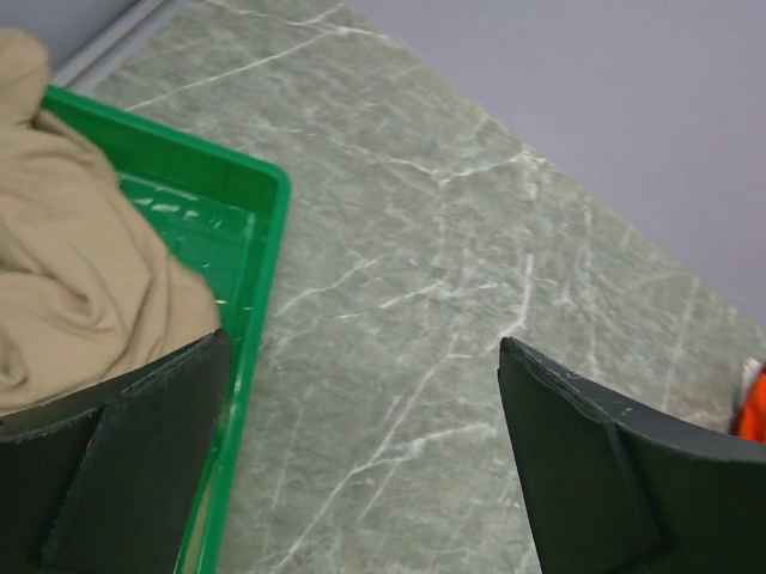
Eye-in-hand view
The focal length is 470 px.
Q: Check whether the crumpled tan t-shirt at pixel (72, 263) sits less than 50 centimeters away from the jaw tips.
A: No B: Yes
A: B
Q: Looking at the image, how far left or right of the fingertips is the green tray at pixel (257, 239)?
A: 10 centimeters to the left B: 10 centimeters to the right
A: A
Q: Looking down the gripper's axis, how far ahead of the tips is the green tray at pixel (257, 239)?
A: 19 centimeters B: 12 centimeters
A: A
